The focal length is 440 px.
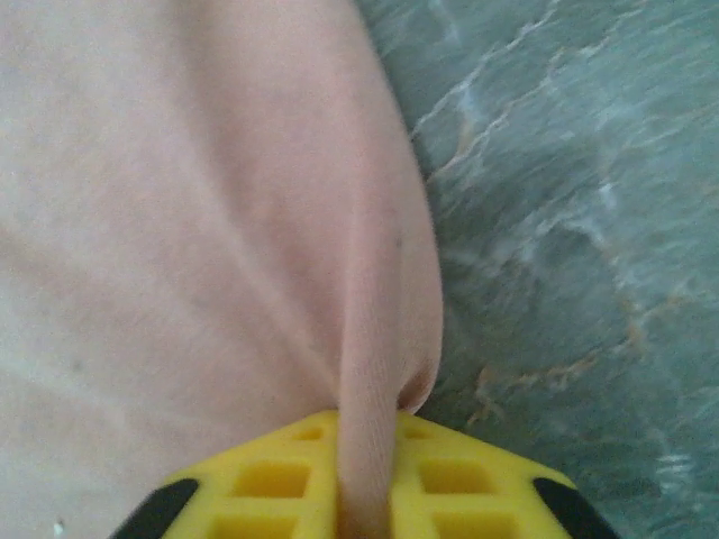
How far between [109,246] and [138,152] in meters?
0.03

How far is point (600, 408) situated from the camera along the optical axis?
0.09m

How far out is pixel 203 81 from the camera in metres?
0.10

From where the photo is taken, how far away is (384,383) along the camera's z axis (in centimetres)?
7.5

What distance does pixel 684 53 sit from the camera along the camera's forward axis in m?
0.07

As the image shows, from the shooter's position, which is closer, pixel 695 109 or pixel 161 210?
pixel 695 109

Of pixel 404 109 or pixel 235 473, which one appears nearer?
pixel 235 473

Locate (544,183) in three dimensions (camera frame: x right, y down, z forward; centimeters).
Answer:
(3.4, -1.6, 8.3)

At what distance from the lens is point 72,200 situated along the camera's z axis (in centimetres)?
11.6

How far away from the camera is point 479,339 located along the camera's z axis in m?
0.09

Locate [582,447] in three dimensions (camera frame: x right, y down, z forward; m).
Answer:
(0.044, 0.036, 0.087)

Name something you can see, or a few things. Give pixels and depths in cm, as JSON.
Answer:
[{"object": "pink t-shirt", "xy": [191, 225], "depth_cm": 10.5}]

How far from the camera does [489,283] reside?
89 mm

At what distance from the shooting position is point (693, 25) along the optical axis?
73 millimetres

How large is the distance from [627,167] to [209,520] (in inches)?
3.41

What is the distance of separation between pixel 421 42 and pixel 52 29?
0.10 m

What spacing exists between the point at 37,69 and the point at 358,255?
104mm
